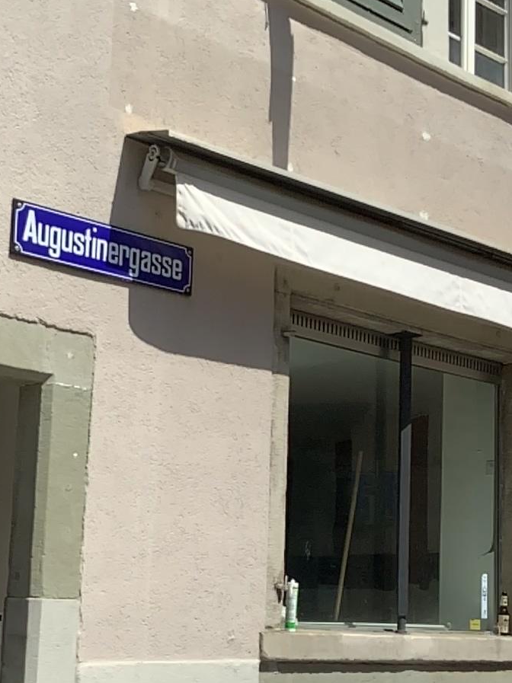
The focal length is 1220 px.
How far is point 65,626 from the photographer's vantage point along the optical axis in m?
4.50

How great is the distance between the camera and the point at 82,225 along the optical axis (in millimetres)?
4748

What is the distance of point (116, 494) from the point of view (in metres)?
4.77

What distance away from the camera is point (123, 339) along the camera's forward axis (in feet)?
16.0
